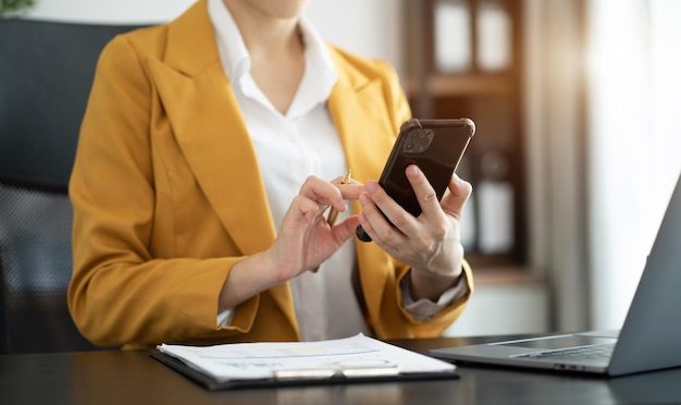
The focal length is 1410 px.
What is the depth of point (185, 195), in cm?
184.1
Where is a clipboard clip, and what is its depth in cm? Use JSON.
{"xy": [341, 370], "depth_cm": 128.8}
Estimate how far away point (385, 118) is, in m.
2.07
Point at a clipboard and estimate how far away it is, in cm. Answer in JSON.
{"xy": [299, 365], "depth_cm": 132.0}
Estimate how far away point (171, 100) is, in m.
1.87
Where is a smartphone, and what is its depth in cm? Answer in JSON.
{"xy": [424, 155], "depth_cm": 149.5}
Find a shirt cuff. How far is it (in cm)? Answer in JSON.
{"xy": [428, 304], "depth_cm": 186.2}
